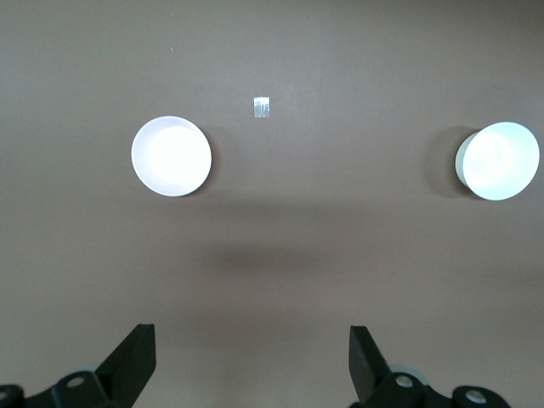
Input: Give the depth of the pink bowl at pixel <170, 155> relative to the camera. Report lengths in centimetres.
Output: approximately 53.3 cm
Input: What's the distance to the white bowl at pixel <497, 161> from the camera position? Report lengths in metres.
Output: approximately 0.537 m
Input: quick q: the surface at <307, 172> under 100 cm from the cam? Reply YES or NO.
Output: YES
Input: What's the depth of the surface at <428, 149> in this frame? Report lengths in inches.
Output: approximately 21.3 in
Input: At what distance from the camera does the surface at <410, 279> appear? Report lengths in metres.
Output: approximately 0.587 m
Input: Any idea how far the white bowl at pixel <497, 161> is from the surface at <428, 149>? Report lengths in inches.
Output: approximately 4.5 in
